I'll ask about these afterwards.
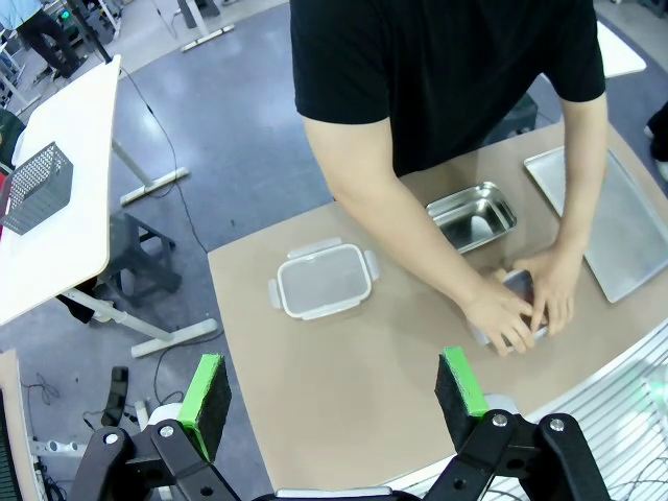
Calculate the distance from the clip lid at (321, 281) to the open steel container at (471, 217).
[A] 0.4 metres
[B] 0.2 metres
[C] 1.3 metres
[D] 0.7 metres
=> A
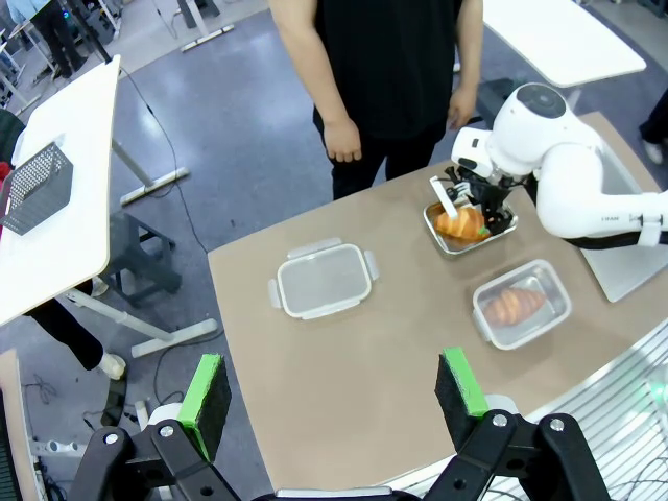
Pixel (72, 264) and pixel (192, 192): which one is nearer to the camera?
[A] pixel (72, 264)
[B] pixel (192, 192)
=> A
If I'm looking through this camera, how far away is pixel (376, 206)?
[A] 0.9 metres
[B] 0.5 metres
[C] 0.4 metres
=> A
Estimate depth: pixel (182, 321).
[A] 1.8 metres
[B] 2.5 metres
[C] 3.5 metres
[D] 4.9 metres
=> A
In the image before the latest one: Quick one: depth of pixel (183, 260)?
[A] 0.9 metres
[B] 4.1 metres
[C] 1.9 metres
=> C
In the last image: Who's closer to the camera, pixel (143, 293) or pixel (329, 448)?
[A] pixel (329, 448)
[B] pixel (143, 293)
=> A
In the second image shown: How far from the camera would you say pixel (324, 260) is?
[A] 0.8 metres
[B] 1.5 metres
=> A
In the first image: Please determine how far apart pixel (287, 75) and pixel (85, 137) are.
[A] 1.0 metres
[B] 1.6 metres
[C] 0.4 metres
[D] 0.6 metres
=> B
